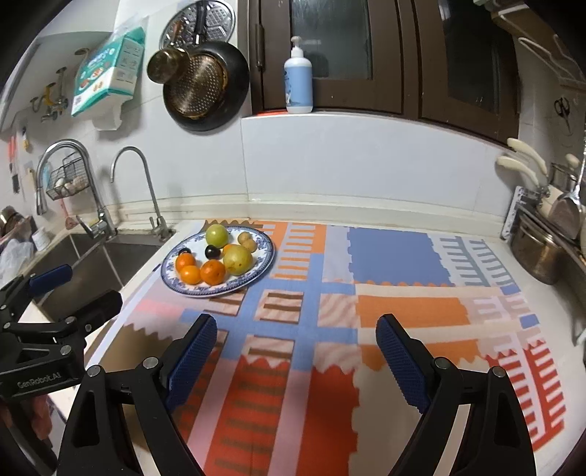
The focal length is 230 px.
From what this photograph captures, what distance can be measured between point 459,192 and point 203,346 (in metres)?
0.590

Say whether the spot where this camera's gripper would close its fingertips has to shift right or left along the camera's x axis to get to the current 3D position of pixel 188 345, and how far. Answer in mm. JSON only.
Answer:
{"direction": "left", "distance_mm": 46}

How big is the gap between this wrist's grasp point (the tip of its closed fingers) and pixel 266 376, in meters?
0.141

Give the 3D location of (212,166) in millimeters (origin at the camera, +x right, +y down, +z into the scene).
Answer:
(-205, -209, 497)

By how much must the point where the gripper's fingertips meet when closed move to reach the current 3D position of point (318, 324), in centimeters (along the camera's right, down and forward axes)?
(2.7, 5.8, 15.2)

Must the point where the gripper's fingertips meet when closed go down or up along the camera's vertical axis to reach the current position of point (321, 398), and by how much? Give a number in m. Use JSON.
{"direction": "down", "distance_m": 0.115}

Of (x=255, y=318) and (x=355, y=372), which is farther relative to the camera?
(x=255, y=318)

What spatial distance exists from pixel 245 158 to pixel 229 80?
189 millimetres

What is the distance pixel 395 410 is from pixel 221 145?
57.5 cm

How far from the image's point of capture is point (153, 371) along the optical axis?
0.062m

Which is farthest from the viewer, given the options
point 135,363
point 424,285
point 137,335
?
point 424,285

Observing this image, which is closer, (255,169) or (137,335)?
(137,335)

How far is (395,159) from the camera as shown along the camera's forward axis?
42.8 centimetres

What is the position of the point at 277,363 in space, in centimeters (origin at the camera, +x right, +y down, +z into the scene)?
(-2.2, 12.7, 23.6)

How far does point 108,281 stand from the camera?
37.3 centimetres

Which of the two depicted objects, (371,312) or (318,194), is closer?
(371,312)

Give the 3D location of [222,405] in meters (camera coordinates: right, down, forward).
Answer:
(-0.079, 0.162, 0.188)

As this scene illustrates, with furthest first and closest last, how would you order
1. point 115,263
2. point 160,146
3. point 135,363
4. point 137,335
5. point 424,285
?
point 160,146 → point 115,263 → point 424,285 → point 137,335 → point 135,363

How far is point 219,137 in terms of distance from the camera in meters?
0.452

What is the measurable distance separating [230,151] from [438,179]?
49.1 cm

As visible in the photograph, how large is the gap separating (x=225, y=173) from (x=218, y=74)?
0.242 m

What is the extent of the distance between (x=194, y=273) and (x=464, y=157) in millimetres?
614

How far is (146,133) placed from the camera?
451 mm

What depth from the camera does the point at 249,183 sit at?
0.512 m

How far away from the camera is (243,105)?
42.1 centimetres

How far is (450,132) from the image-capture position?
1.197 feet

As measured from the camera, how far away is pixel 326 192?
19.65 inches
